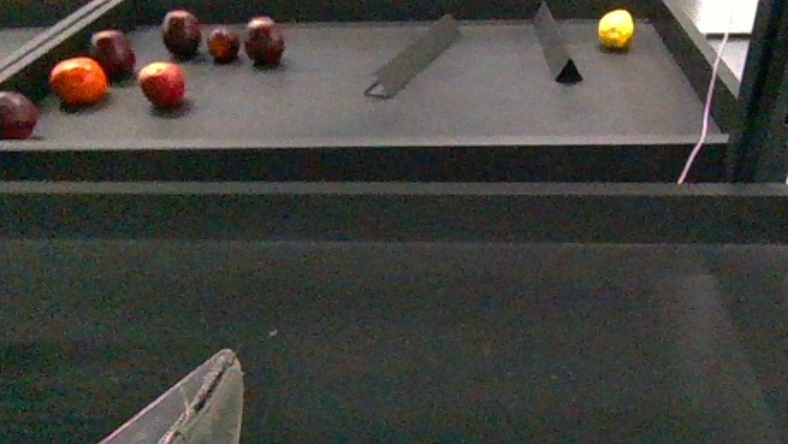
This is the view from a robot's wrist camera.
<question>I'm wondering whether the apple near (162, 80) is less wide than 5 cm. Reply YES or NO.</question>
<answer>NO</answer>
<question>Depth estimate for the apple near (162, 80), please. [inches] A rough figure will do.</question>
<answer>The depth is 46 in.</answer>
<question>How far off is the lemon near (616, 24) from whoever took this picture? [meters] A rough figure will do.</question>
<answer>About 1.37 m.</answer>
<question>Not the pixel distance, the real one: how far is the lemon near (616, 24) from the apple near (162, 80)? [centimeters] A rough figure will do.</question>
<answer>86 cm or so.</answer>
